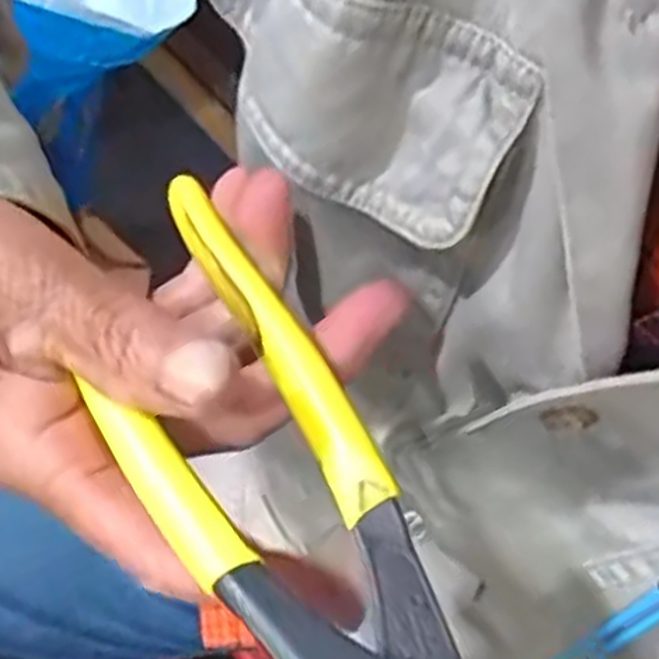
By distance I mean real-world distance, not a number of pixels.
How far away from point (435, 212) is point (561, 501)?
3.74 inches

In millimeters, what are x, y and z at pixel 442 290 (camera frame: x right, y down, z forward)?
(30, -10, 254)

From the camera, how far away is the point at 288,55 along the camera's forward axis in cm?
21.5

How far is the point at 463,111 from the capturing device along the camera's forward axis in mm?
212

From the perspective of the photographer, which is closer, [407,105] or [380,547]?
[380,547]

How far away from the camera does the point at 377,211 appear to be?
23.2 centimetres

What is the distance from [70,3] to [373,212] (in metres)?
0.51

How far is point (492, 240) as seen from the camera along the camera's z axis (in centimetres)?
22.9

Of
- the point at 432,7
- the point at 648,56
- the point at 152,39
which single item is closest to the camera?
the point at 648,56

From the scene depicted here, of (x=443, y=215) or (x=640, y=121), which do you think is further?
(x=443, y=215)

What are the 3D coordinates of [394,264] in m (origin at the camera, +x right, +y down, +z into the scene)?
(0.017, -0.018, 0.256)

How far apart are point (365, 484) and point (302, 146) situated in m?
0.09

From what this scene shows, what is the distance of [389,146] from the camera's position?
0.742 feet

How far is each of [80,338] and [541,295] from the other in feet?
0.34

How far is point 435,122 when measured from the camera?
216 mm

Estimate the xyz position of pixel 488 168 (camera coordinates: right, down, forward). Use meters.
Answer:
(0.034, -0.035, 0.209)

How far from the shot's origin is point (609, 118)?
0.575 ft

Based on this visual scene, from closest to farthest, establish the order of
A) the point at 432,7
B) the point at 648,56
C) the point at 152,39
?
1. the point at 648,56
2. the point at 432,7
3. the point at 152,39

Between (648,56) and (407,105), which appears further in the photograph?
(407,105)

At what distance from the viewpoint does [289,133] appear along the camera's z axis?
0.23 m

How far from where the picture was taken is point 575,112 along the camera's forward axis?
0.18m

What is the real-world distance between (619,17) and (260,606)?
122 millimetres

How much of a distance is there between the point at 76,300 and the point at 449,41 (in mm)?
101
